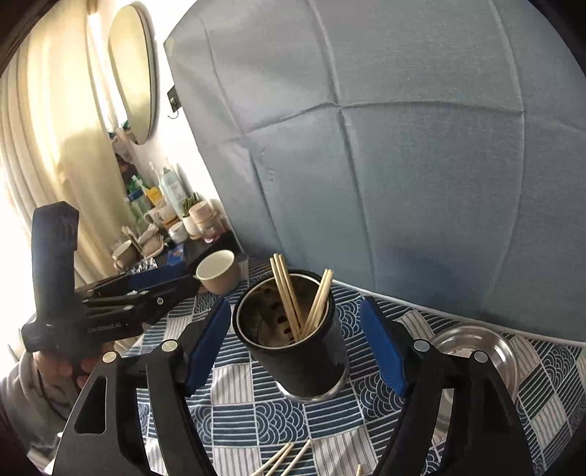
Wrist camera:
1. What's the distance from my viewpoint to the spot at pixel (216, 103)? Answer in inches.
13.3
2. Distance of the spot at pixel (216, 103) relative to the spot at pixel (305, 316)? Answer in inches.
15.0
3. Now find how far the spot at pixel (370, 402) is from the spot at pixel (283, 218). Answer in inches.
13.4
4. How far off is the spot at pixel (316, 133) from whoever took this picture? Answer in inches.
10.2
